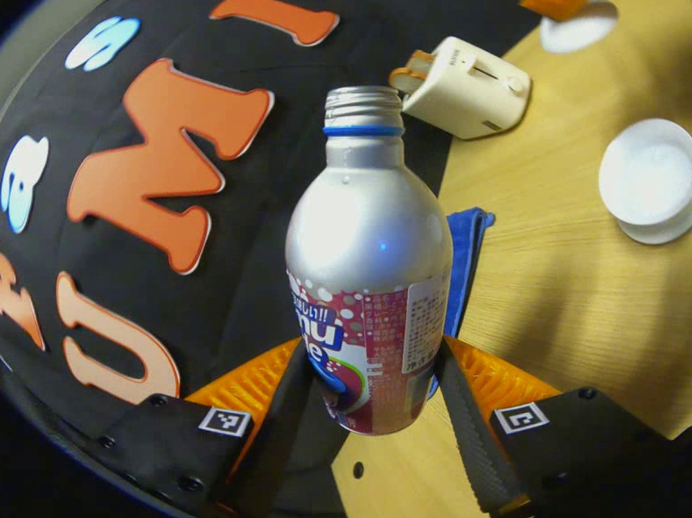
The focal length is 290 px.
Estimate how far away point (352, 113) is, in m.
0.084
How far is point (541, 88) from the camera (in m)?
0.303
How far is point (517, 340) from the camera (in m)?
0.209
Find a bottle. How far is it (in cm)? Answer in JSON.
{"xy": [367, 239], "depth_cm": 8.1}
